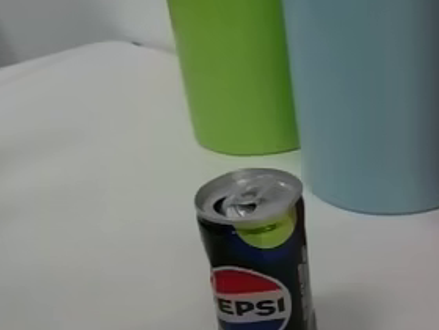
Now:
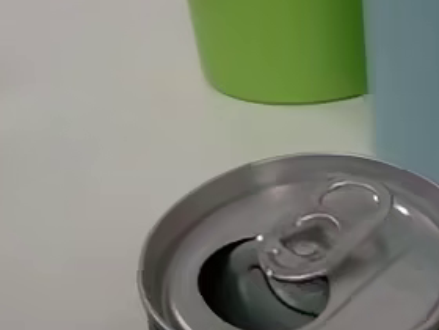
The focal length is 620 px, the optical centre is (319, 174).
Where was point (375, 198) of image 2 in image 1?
[274, 180]
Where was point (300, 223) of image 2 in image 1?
[247, 190]
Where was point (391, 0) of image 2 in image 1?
[304, 95]
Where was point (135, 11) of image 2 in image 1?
[138, 90]
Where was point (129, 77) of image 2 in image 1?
[141, 139]
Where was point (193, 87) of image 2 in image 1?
[186, 145]
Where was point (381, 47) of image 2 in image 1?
[302, 120]
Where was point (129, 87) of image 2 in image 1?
[142, 145]
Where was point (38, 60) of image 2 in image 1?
[72, 127]
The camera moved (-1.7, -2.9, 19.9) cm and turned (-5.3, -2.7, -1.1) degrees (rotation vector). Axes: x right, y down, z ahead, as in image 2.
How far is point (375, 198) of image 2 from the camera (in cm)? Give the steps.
In image 1: (274, 180)
Lens distortion: small
Without the rotation = (274, 180) rotated by (5.3, 2.7, 1.1) degrees = (304, 122)
Parallax in y = 122 − 198 = -76 px
Pixels from centre = 122 − 174 = -52 px
Depth = (focal length × move down − pixels from centre × move ahead) / parallax = (620 × (-2.9) − (-52) × 19.9) / (-76) = (-1798 − (-1034.8)) / (-76) = -763.2 / (-76) = 10.0 cm
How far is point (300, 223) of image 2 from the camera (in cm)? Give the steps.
In image 1: (247, 190)
Lens distortion: small
Without the rotation = (247, 190) rotated by (5.3, 2.7, 1.1) degrees = (277, 132)
Parallax in y = 132 − 223 = -91 px
Pixels from centre = 132 − 174 = -42 px
Depth = (focal length × move down − pixels from centre × move ahead) / parallax = (620 × (-2.9) − (-42) × 19.9) / (-91) = (-1798 − (-835.8)) / (-91) = -962.2 / (-91) = 10.6 cm
